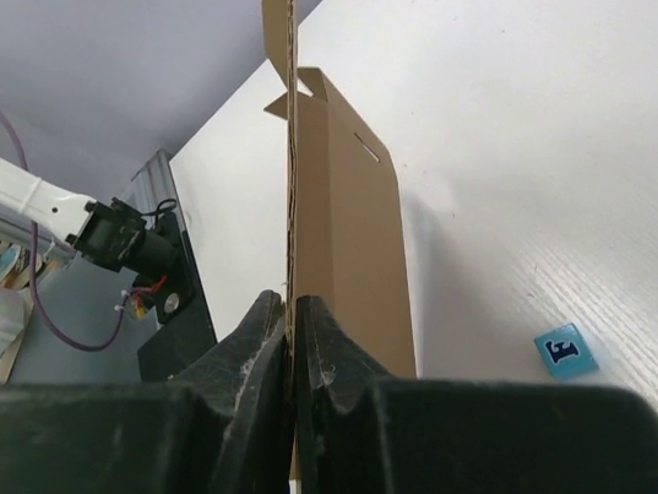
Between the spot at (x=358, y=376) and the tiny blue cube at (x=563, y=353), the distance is 302 mm.
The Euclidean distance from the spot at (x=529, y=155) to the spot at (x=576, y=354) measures 188 mm.
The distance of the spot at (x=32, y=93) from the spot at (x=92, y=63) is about 111 mm.
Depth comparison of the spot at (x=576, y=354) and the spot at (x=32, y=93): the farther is the spot at (x=32, y=93).
